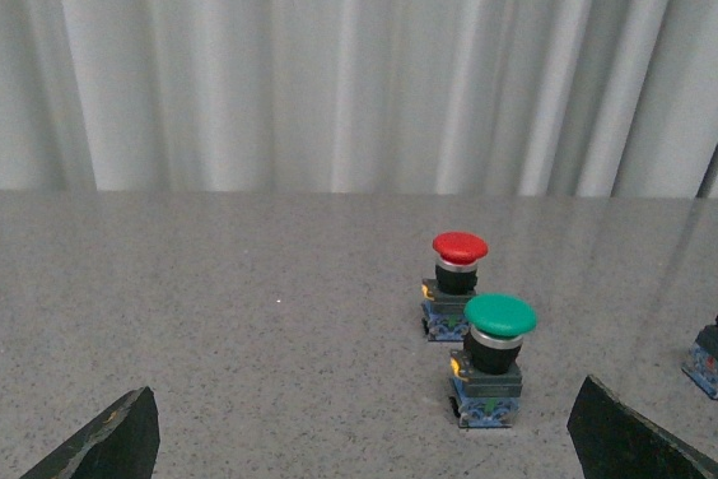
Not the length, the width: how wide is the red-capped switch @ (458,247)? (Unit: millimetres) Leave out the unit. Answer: 36
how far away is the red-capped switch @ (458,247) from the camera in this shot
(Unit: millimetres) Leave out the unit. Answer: 349
